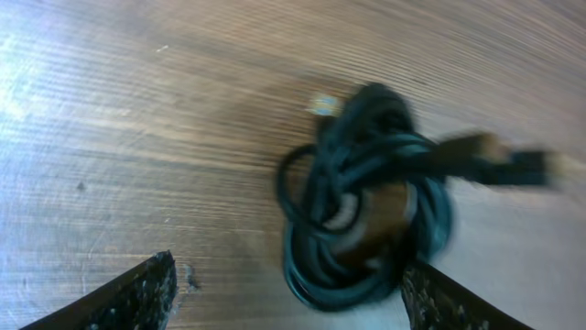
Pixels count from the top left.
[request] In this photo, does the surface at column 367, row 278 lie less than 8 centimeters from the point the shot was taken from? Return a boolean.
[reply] false
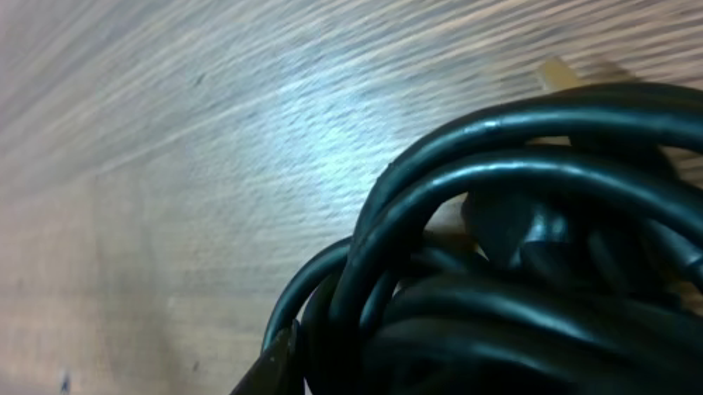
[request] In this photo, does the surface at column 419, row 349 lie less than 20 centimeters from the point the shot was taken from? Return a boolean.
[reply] true
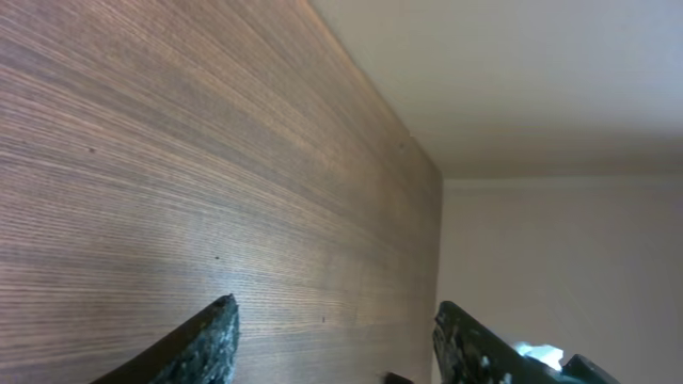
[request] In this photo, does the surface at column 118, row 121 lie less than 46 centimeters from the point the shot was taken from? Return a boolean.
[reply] true
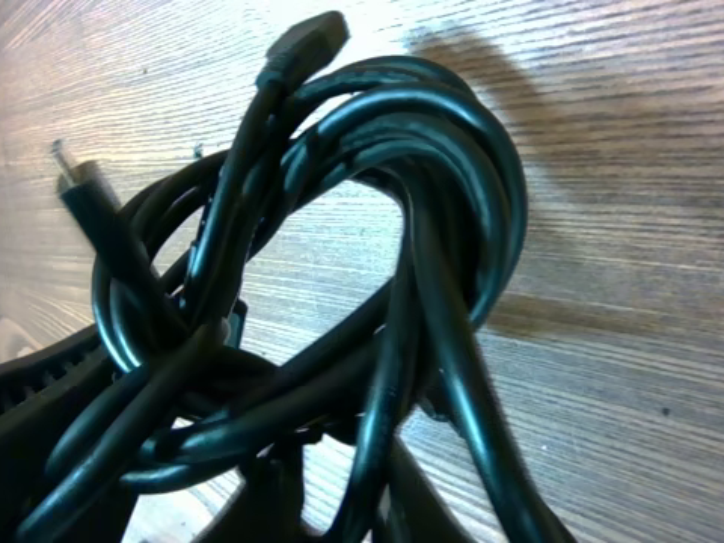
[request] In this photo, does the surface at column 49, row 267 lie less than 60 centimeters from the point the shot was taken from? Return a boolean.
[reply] true
